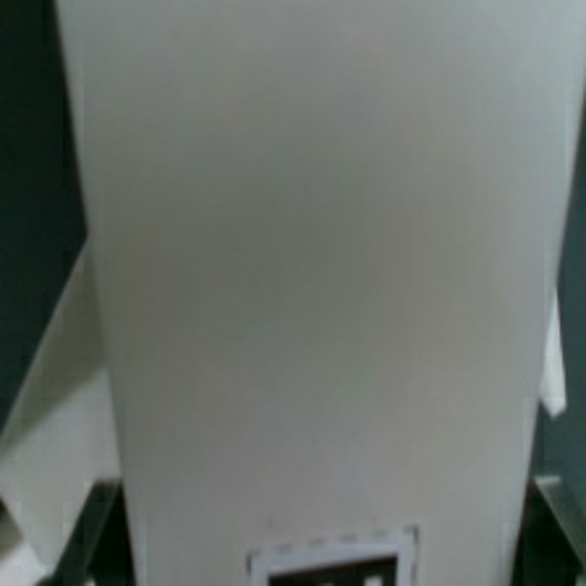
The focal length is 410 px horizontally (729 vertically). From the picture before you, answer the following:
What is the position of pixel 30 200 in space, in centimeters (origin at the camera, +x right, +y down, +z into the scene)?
(-13.0, -2.4, 20.2)

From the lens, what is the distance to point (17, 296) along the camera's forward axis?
0.696ft

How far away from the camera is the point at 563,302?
0.884 ft

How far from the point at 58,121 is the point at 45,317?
0.06 m

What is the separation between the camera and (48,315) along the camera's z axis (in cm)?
21.6

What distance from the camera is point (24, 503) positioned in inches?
5.19

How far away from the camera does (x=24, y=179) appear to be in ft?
0.65

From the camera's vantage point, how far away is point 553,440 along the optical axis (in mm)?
296

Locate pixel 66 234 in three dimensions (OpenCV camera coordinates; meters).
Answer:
(-0.116, -0.015, 0.208)

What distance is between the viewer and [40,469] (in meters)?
0.13

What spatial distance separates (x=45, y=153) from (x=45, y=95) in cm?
1.6

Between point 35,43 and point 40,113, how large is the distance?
0.71 inches

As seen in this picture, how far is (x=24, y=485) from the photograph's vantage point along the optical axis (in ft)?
0.43

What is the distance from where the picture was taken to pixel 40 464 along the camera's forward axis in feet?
0.43

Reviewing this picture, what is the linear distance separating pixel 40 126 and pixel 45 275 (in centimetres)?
4.3

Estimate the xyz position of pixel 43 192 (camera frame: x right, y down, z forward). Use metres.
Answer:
(-0.124, -0.026, 0.202)
